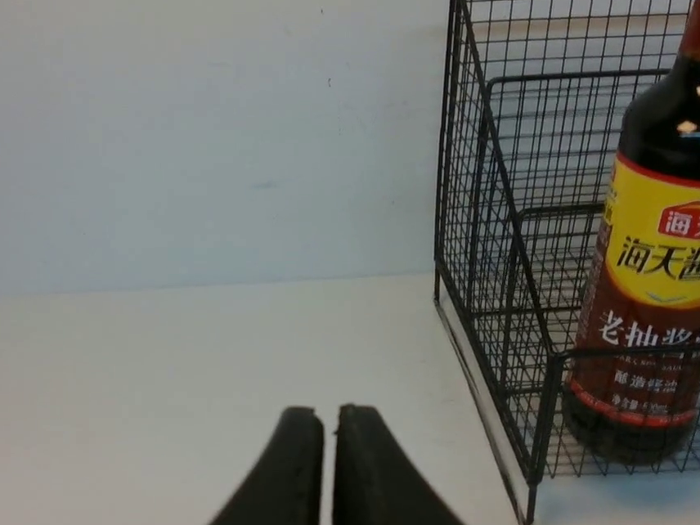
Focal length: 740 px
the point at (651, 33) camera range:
55.4 centimetres
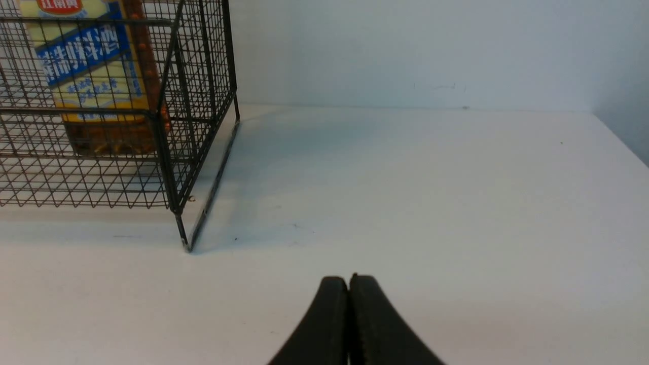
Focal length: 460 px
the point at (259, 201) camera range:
43.0 centimetres
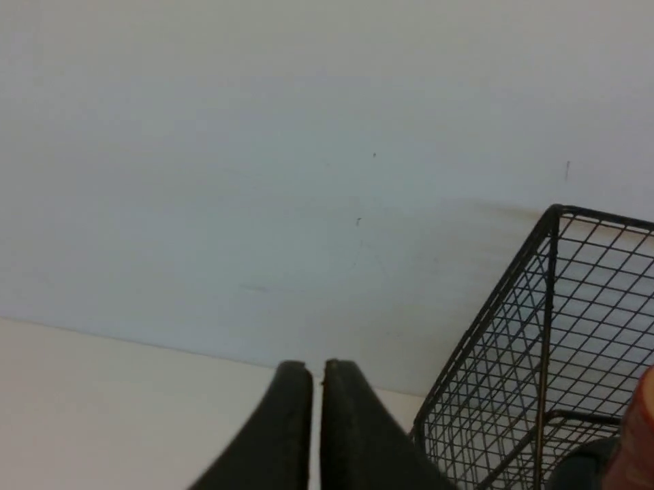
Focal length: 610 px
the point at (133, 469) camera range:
41.2 centimetres
